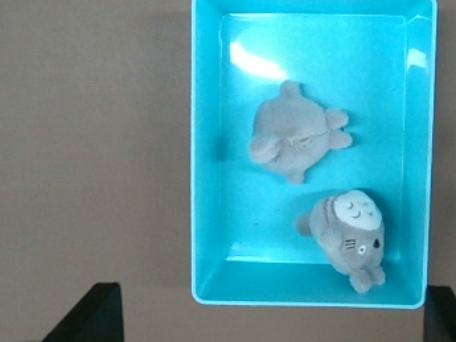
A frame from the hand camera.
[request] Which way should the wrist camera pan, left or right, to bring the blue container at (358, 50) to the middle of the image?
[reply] right
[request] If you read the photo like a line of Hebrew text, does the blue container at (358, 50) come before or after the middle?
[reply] before
